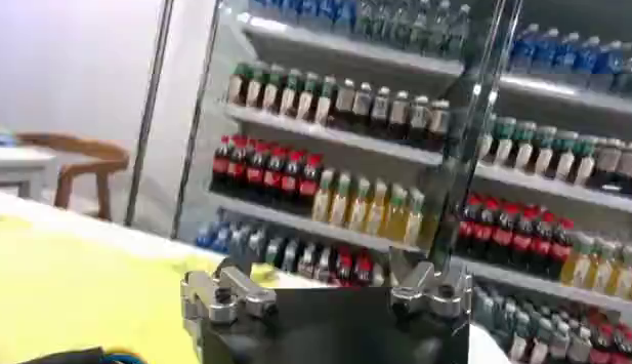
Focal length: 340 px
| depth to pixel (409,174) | 5 feet. |
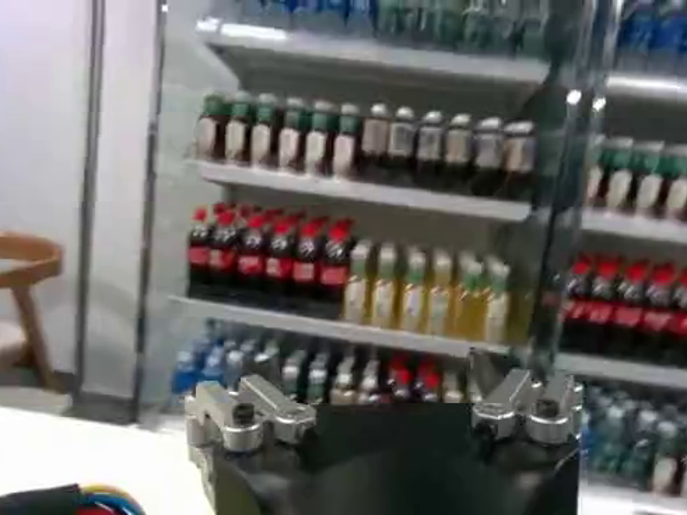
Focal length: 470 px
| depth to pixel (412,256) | 4 feet. |
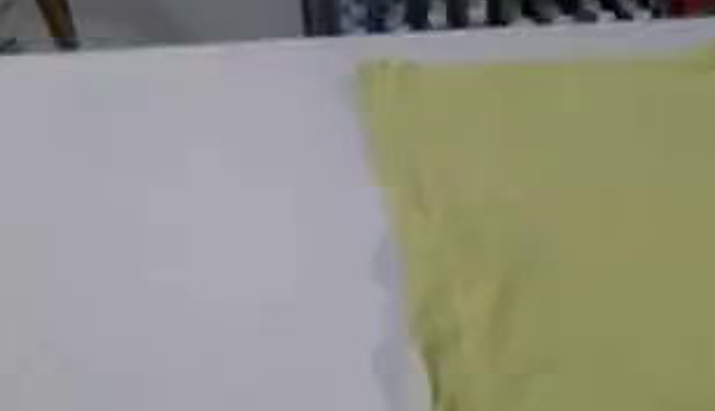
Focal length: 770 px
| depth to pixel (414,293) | 1 foot. |
